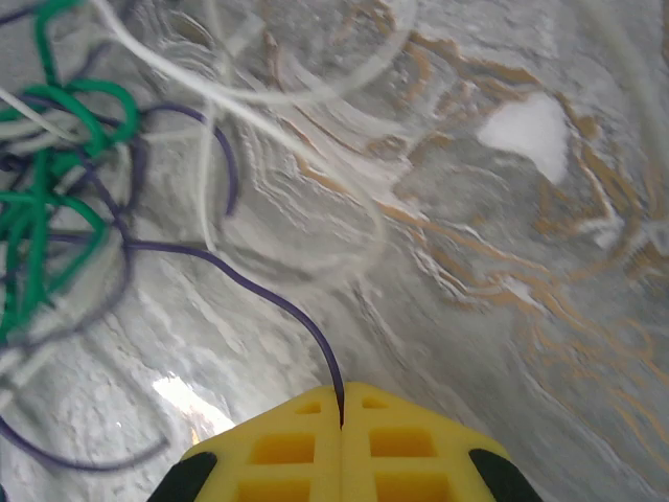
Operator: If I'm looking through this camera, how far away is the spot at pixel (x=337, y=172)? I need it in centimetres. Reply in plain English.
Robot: About 10 centimeters from the camera.
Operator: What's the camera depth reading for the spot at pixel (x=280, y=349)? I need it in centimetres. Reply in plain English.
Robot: The camera is 10 centimeters from the spot at pixel (x=280, y=349).
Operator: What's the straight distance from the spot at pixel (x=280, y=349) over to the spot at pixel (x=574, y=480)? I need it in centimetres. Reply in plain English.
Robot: Best guess: 7 centimeters.
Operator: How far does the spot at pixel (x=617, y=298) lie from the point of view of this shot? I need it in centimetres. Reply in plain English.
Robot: Roughly 9 centimeters from the viewpoint.
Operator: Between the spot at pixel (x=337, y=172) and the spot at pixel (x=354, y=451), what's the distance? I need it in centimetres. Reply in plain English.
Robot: 6 centimeters or so.
